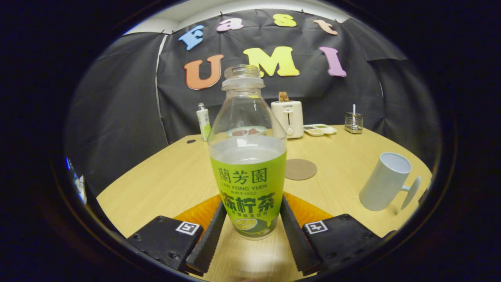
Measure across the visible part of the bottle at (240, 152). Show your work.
Actual size ≈ 5.7 cm
Edges: (209, 152), (285, 152)
Size in the image = 285 − 209 = 76 px
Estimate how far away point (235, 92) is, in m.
0.091
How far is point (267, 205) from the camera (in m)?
0.096
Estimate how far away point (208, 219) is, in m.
0.085
